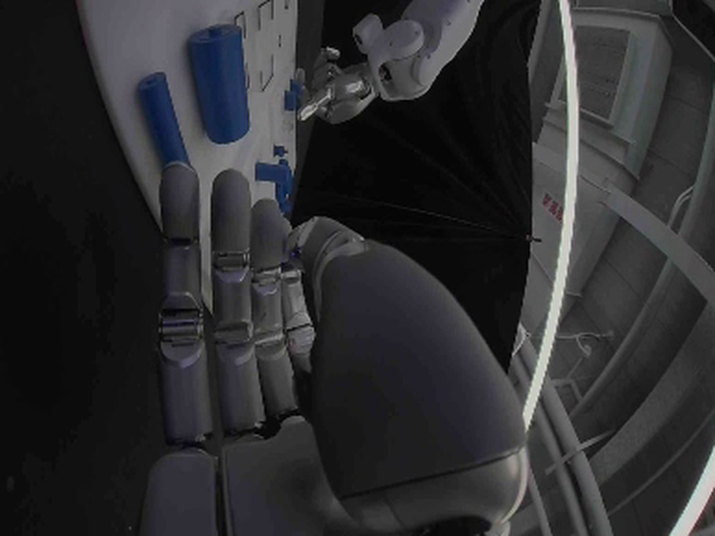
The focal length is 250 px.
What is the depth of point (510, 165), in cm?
106.5
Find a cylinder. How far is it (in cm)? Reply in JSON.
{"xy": [218, 80], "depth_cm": 12.4}
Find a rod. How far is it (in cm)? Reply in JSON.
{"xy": [159, 119], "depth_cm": 8.6}
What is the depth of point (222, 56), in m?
0.115
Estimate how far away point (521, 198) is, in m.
1.088
